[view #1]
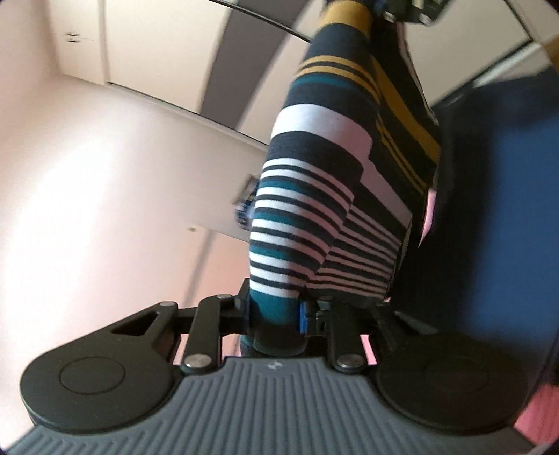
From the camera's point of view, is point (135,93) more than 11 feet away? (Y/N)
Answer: N
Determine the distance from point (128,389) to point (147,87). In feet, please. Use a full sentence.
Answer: The actual distance between point (128,389) and point (147,87) is close to 5.8 feet.
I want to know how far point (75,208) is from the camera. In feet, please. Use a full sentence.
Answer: The distance between the lens and point (75,208) is 4.0 feet.
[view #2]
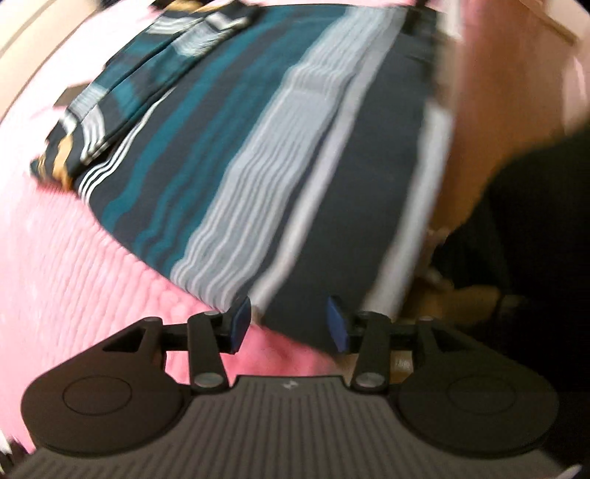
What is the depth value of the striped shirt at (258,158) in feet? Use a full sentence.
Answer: The picture puts the striped shirt at (258,158) at a depth of 0.7 feet.
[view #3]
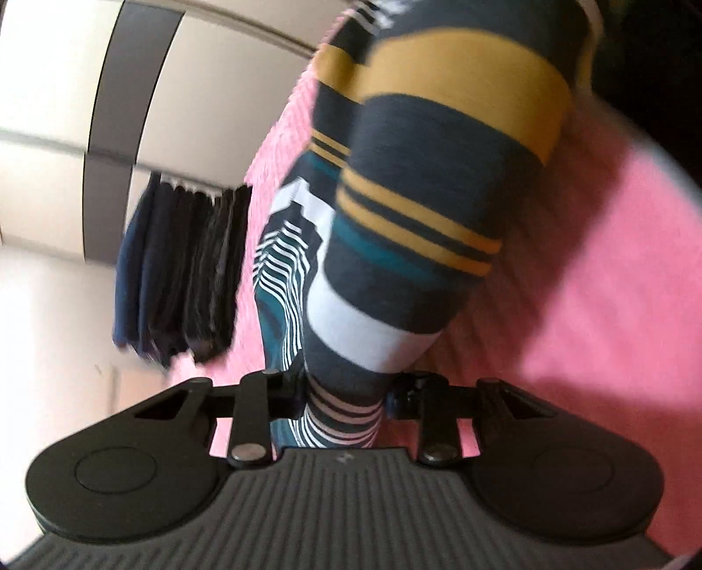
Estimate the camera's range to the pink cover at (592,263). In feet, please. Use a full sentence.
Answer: Measured from the camera, the pink cover at (592,263) is 0.3 feet away.
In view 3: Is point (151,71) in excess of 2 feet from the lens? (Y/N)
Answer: Y
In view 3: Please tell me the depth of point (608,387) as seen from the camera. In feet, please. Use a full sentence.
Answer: Point (608,387) lies at roughly 0.3 feet from the camera.
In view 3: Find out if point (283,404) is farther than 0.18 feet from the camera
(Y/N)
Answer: Y
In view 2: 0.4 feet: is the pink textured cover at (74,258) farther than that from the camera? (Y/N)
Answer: Y
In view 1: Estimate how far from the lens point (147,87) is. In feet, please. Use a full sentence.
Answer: Seen from the camera, point (147,87) lies at a depth of 4.3 feet.
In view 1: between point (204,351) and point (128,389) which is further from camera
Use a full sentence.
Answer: Comparing point (128,389) and point (204,351), the more distant object is point (204,351).
